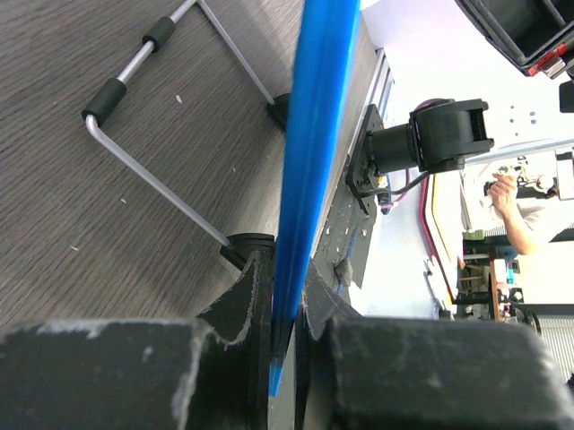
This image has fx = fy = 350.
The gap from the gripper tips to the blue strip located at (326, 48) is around 11.2 centimetres.
